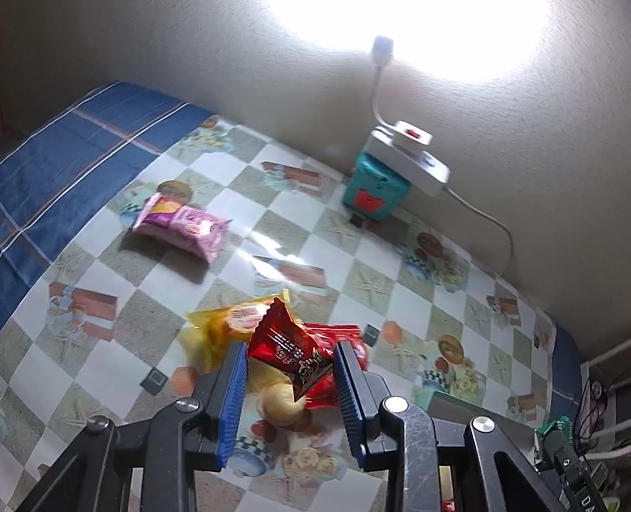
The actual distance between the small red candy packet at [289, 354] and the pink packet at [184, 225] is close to 0.23 metres.
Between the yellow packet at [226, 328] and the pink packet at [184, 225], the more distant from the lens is the pink packet.
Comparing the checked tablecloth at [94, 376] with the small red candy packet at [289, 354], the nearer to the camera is the small red candy packet.
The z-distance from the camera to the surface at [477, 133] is 0.35 metres.
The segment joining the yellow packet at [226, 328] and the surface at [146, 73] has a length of 0.53 metres.
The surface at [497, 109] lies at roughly 0.31 metres from the camera.
